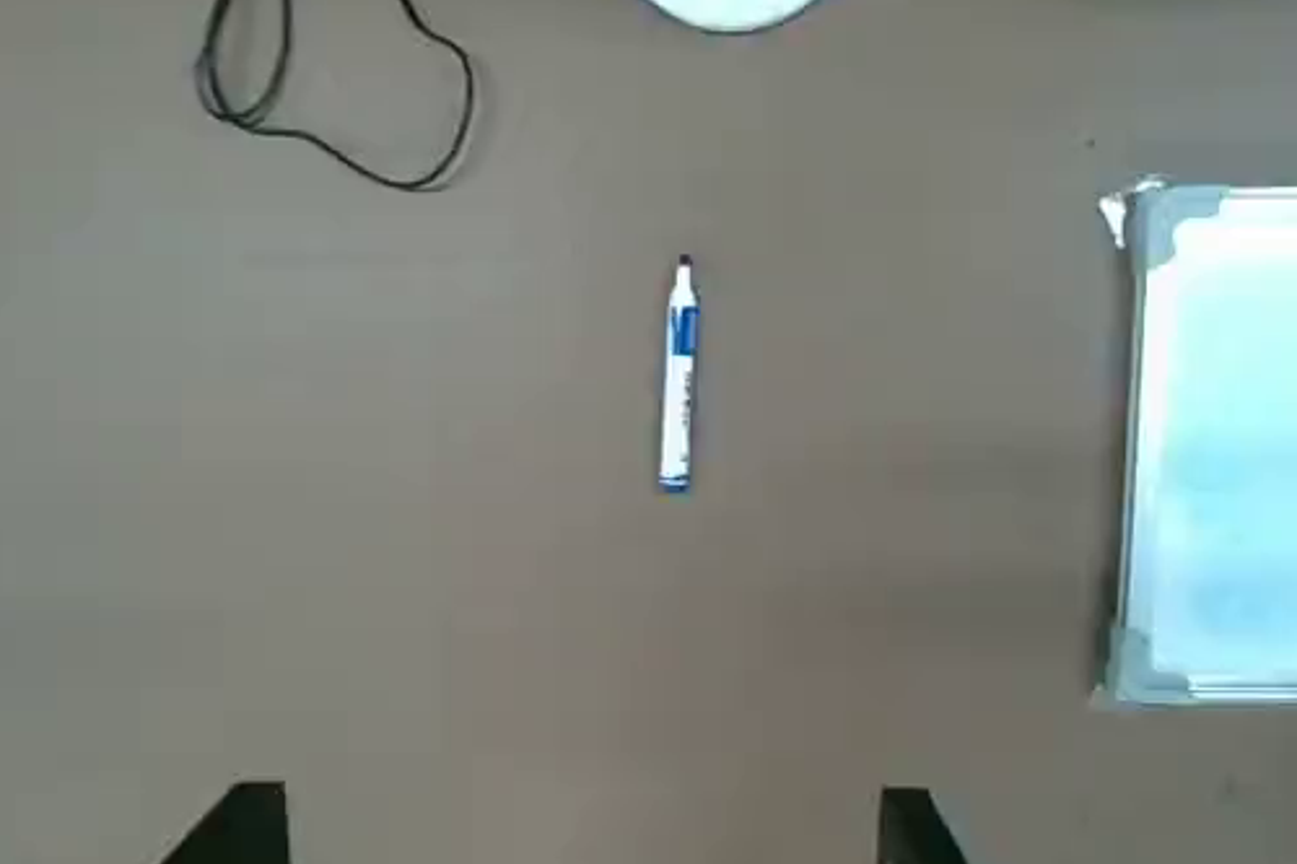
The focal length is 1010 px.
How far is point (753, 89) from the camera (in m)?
0.571
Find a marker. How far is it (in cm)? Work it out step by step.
Pixel: (678, 374)
Edges: (673, 492), (686, 256)
Apparent span = √((686 - 673)² + (492 - 256)²) = 236 px
Actual span ≈ 13.7 cm
Depth = focal length · actual span / apparent span = 1010 · 13.7 / 236 = 58.6 cm
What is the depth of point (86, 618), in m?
0.636
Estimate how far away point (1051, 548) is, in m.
0.594
